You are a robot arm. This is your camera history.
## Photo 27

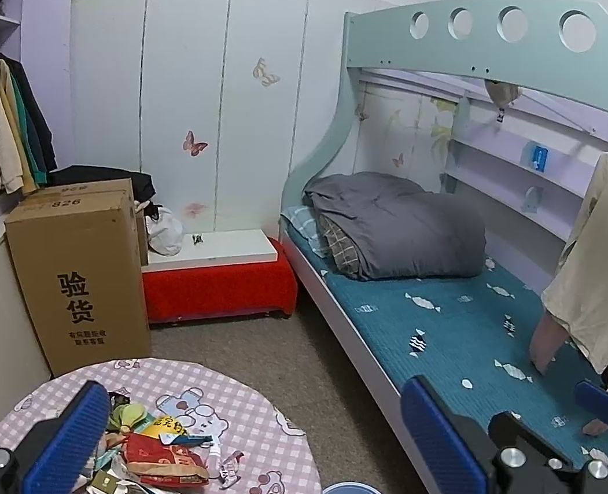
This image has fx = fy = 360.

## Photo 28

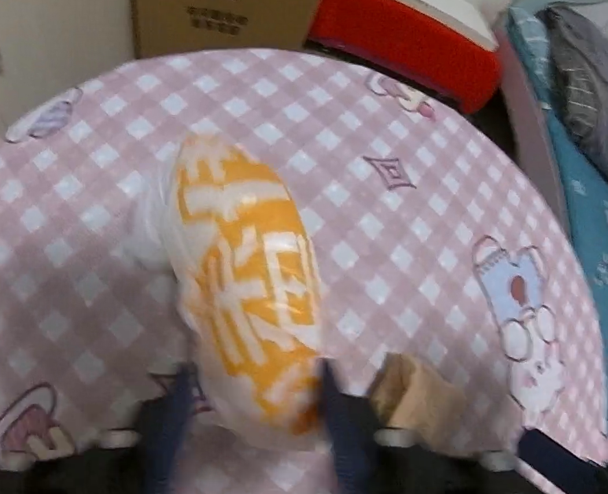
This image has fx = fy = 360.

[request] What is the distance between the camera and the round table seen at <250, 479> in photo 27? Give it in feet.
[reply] 1.4 ft
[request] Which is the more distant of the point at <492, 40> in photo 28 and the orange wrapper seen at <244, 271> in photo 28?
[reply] The point at <492, 40> in photo 28
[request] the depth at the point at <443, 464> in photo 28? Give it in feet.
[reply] 0.2 ft
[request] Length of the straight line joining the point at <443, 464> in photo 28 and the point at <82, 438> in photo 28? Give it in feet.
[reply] 0.4 ft
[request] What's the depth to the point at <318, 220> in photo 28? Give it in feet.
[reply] 0.6 ft
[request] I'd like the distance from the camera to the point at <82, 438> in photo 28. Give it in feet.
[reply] 0.4 ft
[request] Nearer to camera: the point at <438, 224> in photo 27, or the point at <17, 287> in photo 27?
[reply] The point at <17, 287> in photo 27
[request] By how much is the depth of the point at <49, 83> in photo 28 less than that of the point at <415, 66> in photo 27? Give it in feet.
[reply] 2.5 ft
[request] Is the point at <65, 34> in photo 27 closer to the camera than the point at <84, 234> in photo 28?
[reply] No
